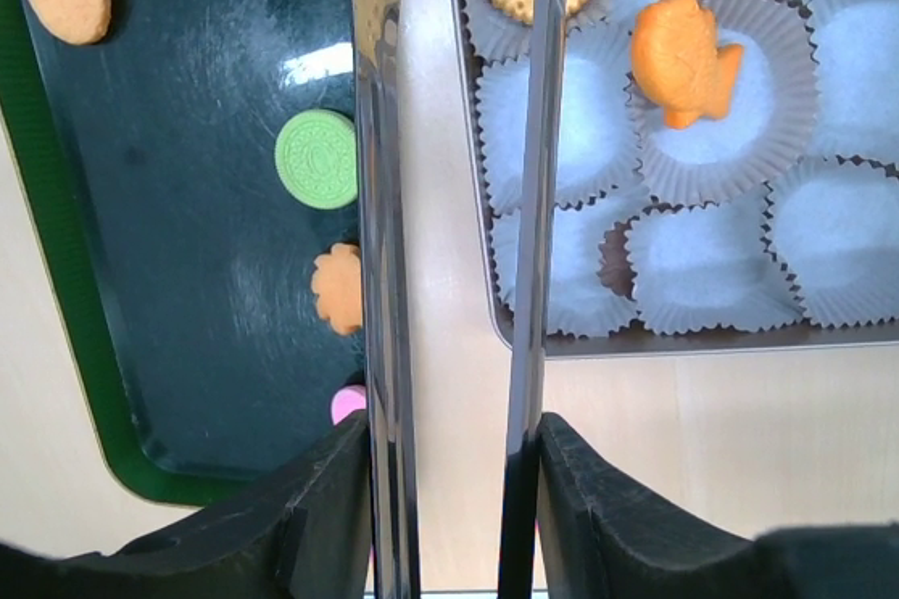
Q1. If a push sent the orange fish cookie at (x=687, y=58) sliding away from the green cookie at (x=318, y=158), which direction would it head from the camera's viewpoint, right or left?
A1. Right.

Q2. Nudge the flower cookie at (x=339, y=287) a little rightward in the picture: are the orange fish cookie at (x=687, y=58) and the flower cookie at (x=339, y=287) then closer together or further apart?
A2. Closer together.

Q3. To centre the dark tray at (x=187, y=313) in a zoomed-in view, which direction should the view window pan, left or right?
A3. Left.

Q4. After rotating the image 180 degrees, would the flower cookie at (x=339, y=287) be shown higher than the green cookie at (x=318, y=158)?
A4. Yes.

Q5. Ranking the objects by how close they appear to the image's bottom edge, closest first, does the orange fish cookie at (x=687, y=58) rank above the green cookie at (x=318, y=158)?
A5. No.

